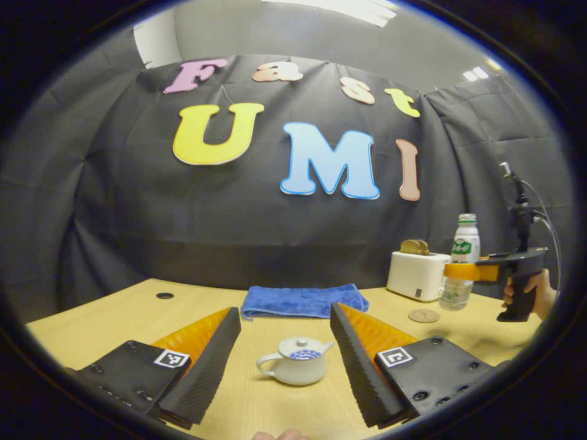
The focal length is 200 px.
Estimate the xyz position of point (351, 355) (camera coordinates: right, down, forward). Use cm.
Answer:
(3.2, 8.0, 7.6)

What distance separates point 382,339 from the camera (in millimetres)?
81

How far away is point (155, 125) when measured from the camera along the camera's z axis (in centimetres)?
60.4

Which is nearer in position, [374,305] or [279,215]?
[374,305]

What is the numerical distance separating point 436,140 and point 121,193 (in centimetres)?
162.2

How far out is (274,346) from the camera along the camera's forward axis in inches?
12.35

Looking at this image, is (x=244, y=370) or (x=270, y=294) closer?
(x=244, y=370)

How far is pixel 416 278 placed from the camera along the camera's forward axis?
54.9 centimetres

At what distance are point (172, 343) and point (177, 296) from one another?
567 millimetres

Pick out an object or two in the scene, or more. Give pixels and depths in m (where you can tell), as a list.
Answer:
- table (91, 318)
- coaster (424, 315): 0.404 m
- teapot (295, 370): 0.193 m

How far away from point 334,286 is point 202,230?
0.537m

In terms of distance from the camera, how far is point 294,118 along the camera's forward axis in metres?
0.738

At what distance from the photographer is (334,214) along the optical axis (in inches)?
27.71

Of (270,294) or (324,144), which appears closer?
(270,294)

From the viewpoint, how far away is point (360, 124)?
788 mm

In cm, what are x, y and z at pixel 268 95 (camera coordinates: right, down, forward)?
(-10.8, -67.2, 74.4)

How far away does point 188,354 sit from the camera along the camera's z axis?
0.064 metres

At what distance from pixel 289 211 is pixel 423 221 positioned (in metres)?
0.640
